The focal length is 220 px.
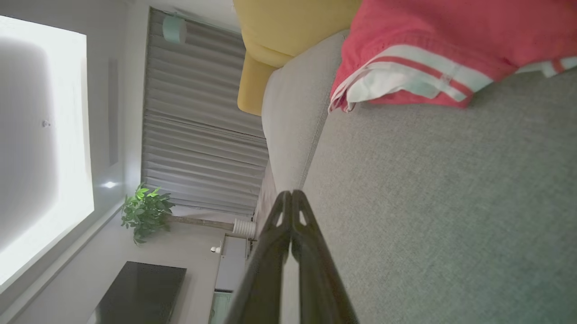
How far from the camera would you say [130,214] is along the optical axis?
10.130 ft

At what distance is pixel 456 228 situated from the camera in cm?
12.6

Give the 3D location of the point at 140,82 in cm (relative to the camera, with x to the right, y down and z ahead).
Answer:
(-213.5, -141.4, 314.0)

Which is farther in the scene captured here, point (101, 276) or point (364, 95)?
point (101, 276)

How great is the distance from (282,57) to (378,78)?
5.405 ft

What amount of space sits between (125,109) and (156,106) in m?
0.432

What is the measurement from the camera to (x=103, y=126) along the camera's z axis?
294.2 cm

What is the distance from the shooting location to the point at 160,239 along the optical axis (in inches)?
128.15

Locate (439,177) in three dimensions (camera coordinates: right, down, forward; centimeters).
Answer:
(9.7, -0.2, 14.3)

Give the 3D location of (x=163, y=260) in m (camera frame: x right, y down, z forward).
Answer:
(-1.667, 1.073, 2.926)

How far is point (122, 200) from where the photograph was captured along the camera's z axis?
378.8 cm

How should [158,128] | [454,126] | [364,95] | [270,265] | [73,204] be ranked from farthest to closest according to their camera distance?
1. [158,128]
2. [73,204]
3. [364,95]
4. [454,126]
5. [270,265]

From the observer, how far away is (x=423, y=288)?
138mm

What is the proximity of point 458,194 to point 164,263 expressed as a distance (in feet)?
11.273

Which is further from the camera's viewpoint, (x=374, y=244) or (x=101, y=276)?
(x=101, y=276)

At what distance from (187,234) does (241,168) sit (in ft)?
4.480

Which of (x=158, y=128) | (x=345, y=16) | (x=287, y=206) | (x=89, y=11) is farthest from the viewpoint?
(x=158, y=128)

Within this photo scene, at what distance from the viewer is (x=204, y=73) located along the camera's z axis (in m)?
3.239

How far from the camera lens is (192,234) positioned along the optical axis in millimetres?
3514

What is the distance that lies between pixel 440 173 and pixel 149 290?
3065 mm

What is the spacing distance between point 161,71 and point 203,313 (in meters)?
3.271

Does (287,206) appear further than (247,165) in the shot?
No

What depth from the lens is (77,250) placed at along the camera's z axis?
266.1cm
